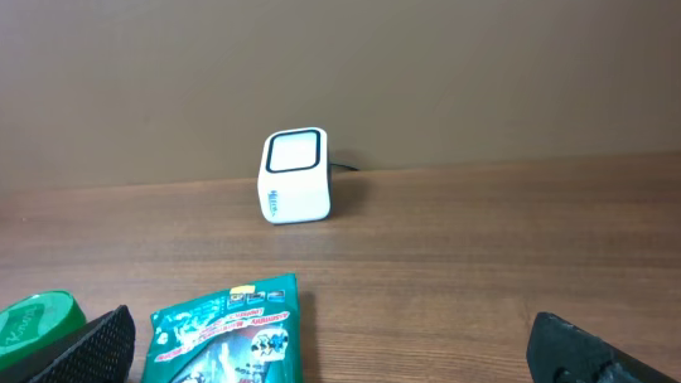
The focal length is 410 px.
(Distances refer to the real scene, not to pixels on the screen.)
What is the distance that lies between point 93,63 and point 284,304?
1.760ft

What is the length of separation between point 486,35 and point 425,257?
11.91 inches

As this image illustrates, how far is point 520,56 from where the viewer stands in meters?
0.526

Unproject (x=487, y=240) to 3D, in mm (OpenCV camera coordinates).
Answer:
(154, 51, 434)

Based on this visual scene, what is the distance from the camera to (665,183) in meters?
0.482

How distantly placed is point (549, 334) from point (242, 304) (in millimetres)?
305

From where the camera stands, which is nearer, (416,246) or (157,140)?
(416,246)

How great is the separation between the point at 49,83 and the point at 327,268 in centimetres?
58.9

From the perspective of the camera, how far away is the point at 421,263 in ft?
1.359

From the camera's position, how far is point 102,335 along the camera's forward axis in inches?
3.23

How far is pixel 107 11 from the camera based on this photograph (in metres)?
0.590

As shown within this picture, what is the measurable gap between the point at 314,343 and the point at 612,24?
50.3 centimetres

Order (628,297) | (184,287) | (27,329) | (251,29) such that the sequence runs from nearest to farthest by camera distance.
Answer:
(27,329), (628,297), (184,287), (251,29)

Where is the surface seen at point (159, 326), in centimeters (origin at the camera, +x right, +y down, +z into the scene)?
(-15.9, 11.9, 35.6)

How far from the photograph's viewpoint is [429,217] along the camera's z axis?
0.492 metres

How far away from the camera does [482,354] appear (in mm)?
307

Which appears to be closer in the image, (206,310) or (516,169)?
(206,310)

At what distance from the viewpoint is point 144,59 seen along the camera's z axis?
0.616 meters

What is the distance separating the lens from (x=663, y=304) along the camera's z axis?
32.4 cm

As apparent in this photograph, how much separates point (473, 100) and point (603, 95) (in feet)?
0.531

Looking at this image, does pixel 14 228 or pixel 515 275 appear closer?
pixel 515 275

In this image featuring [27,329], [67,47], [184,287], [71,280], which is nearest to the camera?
[27,329]

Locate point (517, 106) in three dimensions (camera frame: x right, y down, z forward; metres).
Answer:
(0.241, -0.116, 0.557)
